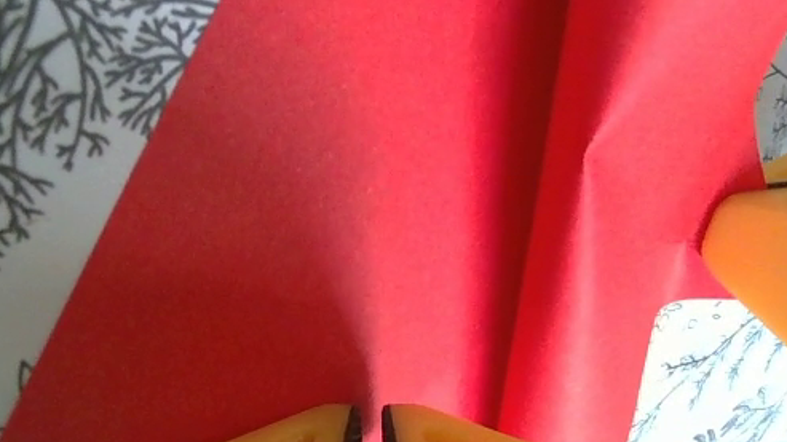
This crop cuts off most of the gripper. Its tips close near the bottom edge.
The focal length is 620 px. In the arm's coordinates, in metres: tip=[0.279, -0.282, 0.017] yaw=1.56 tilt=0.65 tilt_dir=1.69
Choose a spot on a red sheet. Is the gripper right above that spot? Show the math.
Red sheet: pixel (313, 240)
Going straight down, the gripper lands at: (362, 420)
Offset right in the picture ≈ -0.007 m
Offset up in the picture ≈ 0.033 m
Picture right, in the arm's axes = (cos(yaw), sin(yaw)) = (cos(1.56), sin(1.56)) = (0.011, 1.000)
Picture up, in the arm's axes = (-sin(yaw), cos(yaw)) = (-1.000, 0.011)
Move = offset right * picture right + offset up * picture up = -0.007 * (0.011, 1.000) + 0.033 * (-1.000, 0.011) = (-0.033, -0.007) m
Target = tip + move = (0.279, -0.282) + (-0.033, -0.007) = (0.246, -0.289) m
Length of the move = sqrt((-0.033)^2 + (-0.007)^2) = 0.034 m
Lined up (within 0.02 m)? 0.034 >= 0.02, so no
